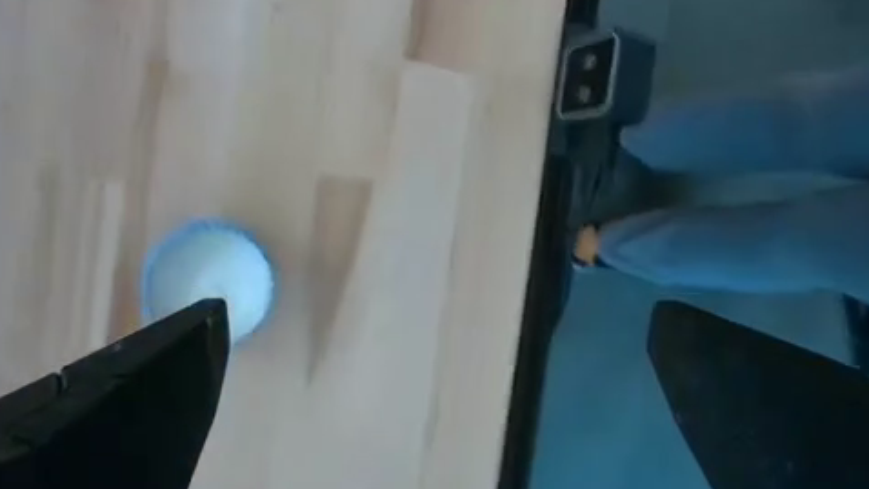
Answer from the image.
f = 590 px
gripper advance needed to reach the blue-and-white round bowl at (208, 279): 165 mm
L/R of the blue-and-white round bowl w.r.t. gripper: Left
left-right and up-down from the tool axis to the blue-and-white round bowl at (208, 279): 96 mm to the left, 63 mm down
